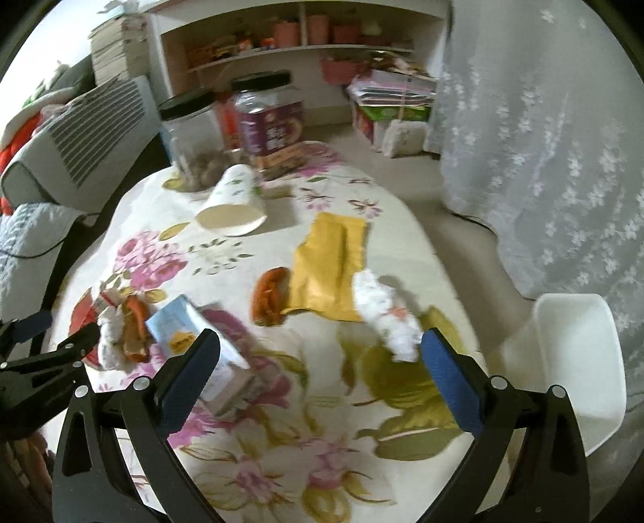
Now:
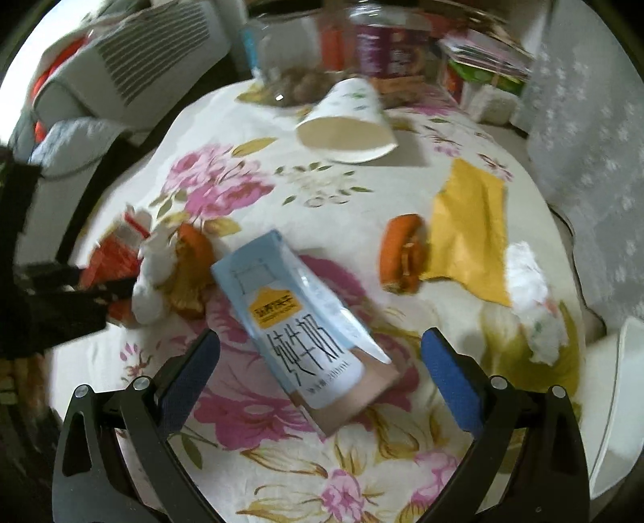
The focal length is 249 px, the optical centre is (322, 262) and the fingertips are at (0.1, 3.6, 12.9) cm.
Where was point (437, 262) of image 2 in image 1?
[296, 299]
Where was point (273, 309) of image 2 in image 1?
[182, 344]
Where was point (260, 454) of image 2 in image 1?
[191, 449]
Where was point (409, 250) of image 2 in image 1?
[268, 295]
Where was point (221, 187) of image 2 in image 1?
[153, 266]
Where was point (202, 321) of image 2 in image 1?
[148, 361]
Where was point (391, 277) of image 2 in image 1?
[258, 316]
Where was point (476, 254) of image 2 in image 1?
[327, 287]
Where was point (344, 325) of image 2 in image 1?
[223, 349]
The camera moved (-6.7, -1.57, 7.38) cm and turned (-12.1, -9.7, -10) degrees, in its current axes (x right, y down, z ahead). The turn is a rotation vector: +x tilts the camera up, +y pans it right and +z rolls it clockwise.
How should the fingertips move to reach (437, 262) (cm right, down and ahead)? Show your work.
Match in image 1: (296, 299)
Lens distortion: too large to triangulate
Depth by eye ≈ 15.9 cm
Right of the camera ≈ 8.0 cm
Down from the camera ≈ 0.0 cm
From the fingertips = (right, down, depth) − fingertips = (8.0, 0.0, 15.9) − (0.1, 3.6, 12.9) = (7.9, -3.6, 3.0) cm
Would the fingertips close on that exact spot? no
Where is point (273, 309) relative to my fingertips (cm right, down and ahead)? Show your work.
Match in image 1: (182, 344)
Lens distortion: too large to triangulate
Depth by eye ≈ 13.2 cm
Right of the camera = (x − centre x) × depth / focal length = (273 − 322) × 13.2 / 249 = -2.6 cm
Down from the camera = (y − centre y) × depth / focal length = (309 − 262) × 13.2 / 249 = 2.5 cm
From the fingertips = (right, down, depth) − fingertips = (-2.6, 2.5, 13.2) − (0.1, 3.6, 12.9) = (-2.7, -1.1, 0.3) cm
Would the fingertips close on that exact spot? maybe
